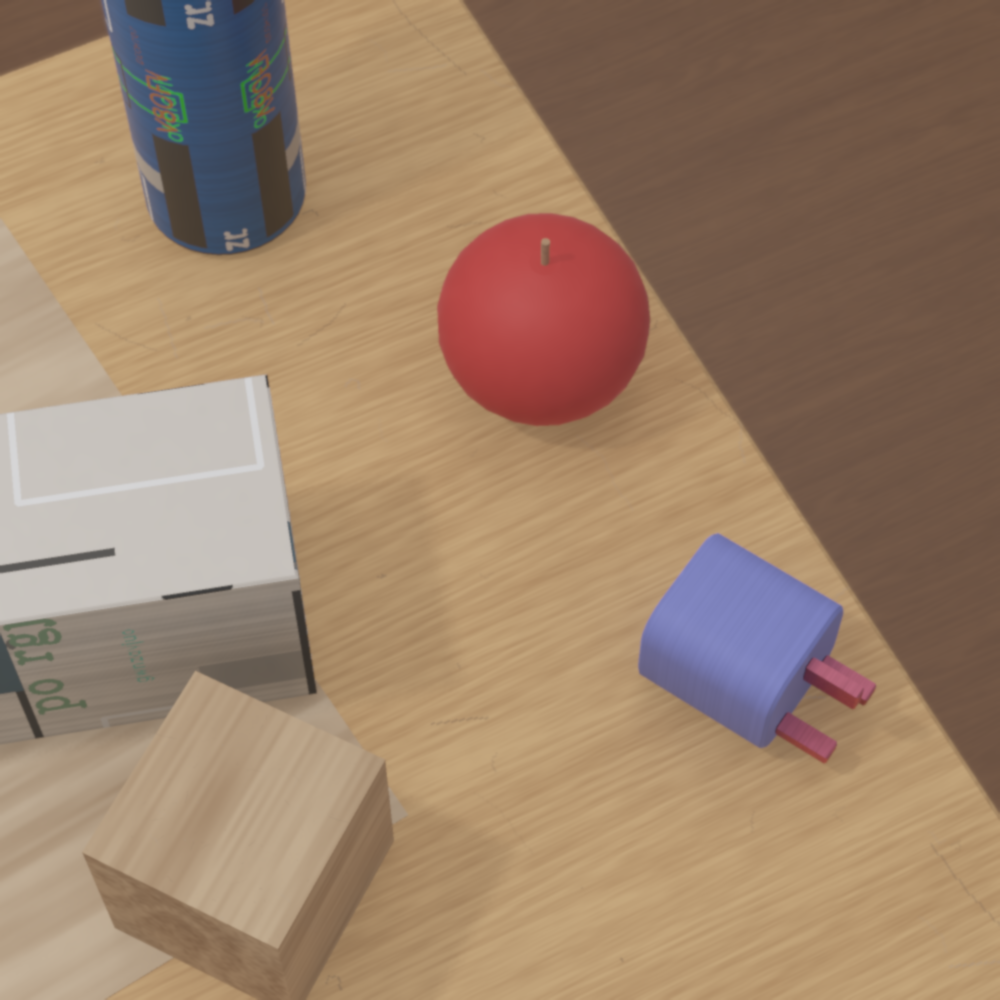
**What's farther from the viewpoint: point <226, 216> or point <607, 206>?**
point <607, 206>

**Is the charger at <748, 647> more than 1.1m from where the picture was taken?**
No

**What's the as-the-crow-flies distance from point <305, 60> to the cube at <243, 841>? I need it in m.**
0.314

